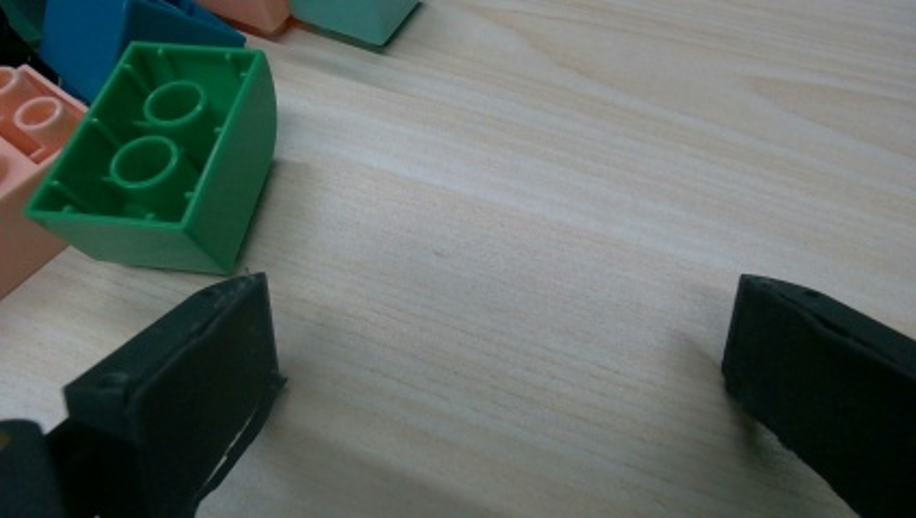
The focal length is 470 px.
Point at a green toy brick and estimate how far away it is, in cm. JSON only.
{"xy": [147, 195], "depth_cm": 9.4}
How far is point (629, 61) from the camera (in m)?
0.140
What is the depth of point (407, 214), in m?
0.115
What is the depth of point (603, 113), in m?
0.130
